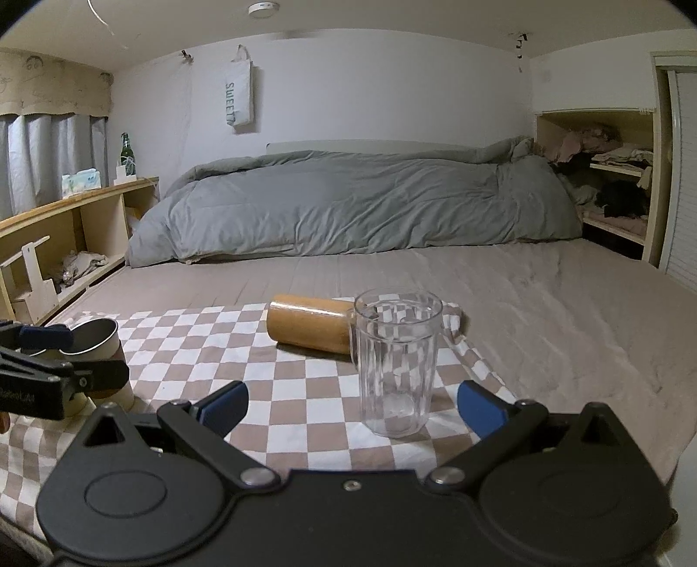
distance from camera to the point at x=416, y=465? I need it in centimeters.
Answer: Looks like 26.5 cm.
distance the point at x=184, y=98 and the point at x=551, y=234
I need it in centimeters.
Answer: About 173.9 cm, straight-line.
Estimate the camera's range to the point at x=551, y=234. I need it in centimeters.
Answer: It's about 113.1 cm away.
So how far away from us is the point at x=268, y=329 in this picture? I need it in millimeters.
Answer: It's about 423 mm away.
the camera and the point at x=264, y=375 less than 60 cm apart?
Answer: Yep
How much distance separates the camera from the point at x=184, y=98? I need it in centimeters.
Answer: The camera is 113.3 cm from the point at x=184, y=98.
